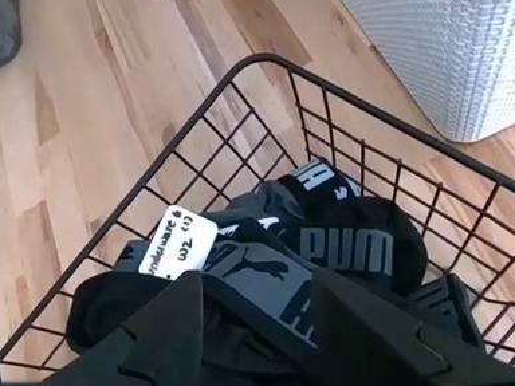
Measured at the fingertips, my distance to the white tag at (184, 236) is 6 inches.
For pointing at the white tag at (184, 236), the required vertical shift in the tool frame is down.
